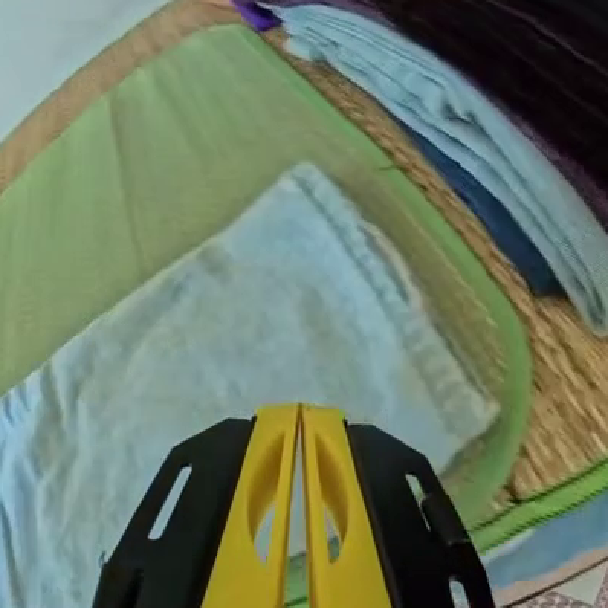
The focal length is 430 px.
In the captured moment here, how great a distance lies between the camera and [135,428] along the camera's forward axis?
0.809 feet

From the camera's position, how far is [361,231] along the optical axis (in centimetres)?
23.9

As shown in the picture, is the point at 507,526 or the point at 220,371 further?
the point at 220,371

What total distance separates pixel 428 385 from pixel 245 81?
360mm

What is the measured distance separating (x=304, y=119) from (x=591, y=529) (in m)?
0.335

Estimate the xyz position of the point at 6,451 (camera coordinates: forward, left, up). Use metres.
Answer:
(0.295, 0.255, -0.110)

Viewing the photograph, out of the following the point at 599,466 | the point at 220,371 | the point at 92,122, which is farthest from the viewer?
the point at 92,122

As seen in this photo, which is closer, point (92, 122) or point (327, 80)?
point (327, 80)

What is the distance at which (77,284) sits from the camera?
0.363 metres

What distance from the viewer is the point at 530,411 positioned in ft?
0.555

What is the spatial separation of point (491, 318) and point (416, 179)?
4.37 inches

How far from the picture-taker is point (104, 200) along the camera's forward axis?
0.411m

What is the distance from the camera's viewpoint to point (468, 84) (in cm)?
19.2

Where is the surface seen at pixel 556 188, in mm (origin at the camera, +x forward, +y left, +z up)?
(167, -107, 55)

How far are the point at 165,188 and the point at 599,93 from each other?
1.075 feet

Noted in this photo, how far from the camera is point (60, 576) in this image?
213 millimetres

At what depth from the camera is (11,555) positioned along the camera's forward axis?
9.43 inches

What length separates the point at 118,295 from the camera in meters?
0.327

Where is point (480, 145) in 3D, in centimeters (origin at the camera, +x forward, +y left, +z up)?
(20.3, -8.6, 8.3)

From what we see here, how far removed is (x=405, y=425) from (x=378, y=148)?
19.2cm

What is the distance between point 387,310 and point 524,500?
0.111 m

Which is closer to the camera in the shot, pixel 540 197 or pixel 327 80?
pixel 540 197

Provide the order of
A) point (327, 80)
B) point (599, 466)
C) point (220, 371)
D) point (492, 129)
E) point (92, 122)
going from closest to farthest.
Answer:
point (599, 466) < point (492, 129) < point (220, 371) < point (327, 80) < point (92, 122)
